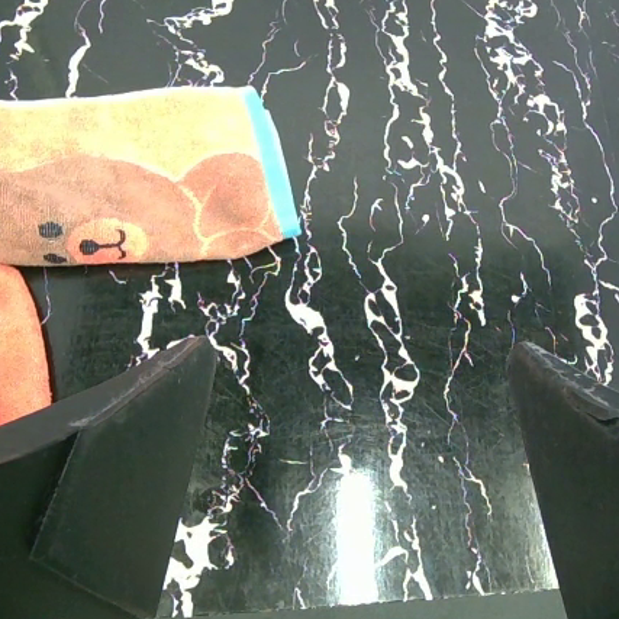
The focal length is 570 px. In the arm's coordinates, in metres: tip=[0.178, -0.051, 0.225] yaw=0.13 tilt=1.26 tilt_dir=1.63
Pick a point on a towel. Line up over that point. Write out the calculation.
Towel: pixel (171, 173)
Going straight down, the gripper lands at: (284, 447)
Error right in the picture ≈ -0.089 m
Error up in the picture ≈ 0.174 m
Picture right, in the arm's axes = (cos(yaw), sin(yaw)) = (cos(0.13), sin(0.13)) = (0.992, 0.130)
Picture up, in the arm's axes = (-sin(yaw), cos(yaw)) = (-0.130, 0.992)
Move = error right × picture right + error up × picture up = -0.089 × (0.992, 0.130) + 0.174 × (-0.130, 0.992) = (-0.111, 0.161) m
Target = tip + move = (0.178, -0.051) + (-0.111, 0.161) = (0.067, 0.110) m
Distance to move = √((-0.111)² + 0.161²) = 0.196 m
Lined up to begin with (within 0.02 m)? 0.196 ≥ 0.02, so no
